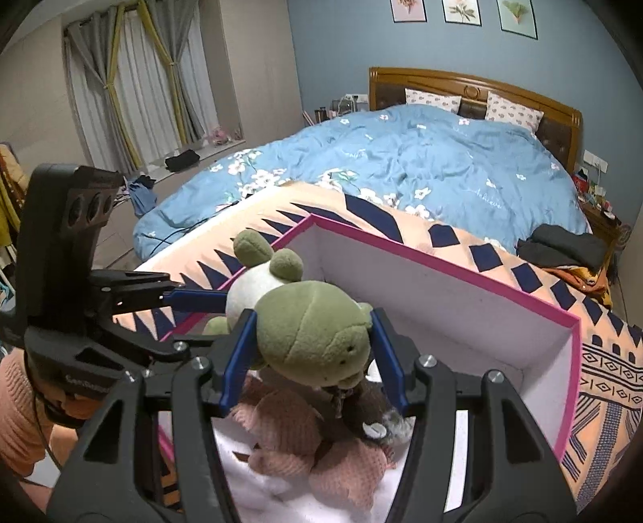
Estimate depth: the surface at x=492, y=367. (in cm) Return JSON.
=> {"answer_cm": 18.5}
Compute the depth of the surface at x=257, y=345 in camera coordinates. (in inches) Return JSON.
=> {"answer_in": 4.2}
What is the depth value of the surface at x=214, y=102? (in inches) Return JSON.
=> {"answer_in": 82.1}
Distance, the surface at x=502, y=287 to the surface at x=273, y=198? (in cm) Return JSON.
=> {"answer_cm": 47.5}
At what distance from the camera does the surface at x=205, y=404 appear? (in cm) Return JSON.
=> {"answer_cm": 6.1}
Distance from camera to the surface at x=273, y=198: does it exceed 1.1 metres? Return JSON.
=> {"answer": false}
